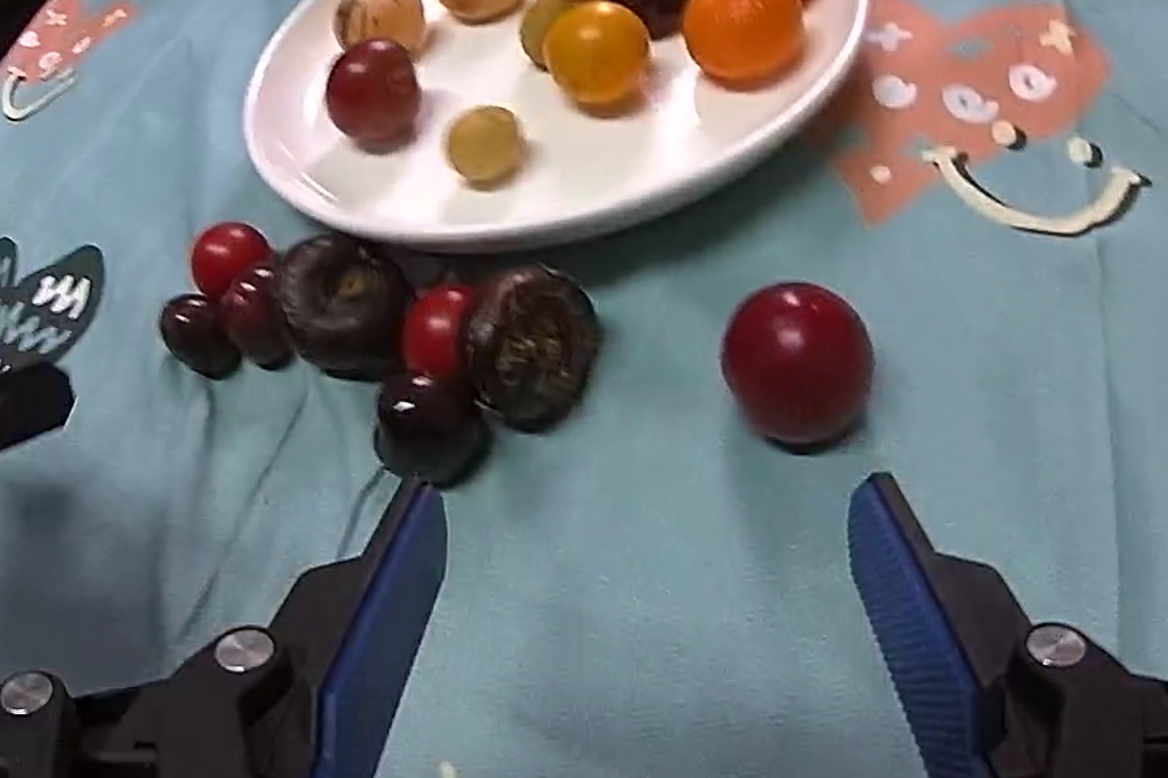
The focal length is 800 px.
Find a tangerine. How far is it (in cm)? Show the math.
Position in the image: (745, 27)
Opposite edges: (682, 24), (804, 24)
Size in the image = 804 - 682 = 122 px
Real size: about 4.4 cm
Distance from the camera = focal length * real size / size in the image = 800 * 4.4 / 122 = 28.9 cm
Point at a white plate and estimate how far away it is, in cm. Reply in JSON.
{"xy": [673, 139], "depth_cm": 27.8}
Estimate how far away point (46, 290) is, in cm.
29.6
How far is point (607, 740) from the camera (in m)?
0.164
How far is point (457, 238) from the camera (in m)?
0.225
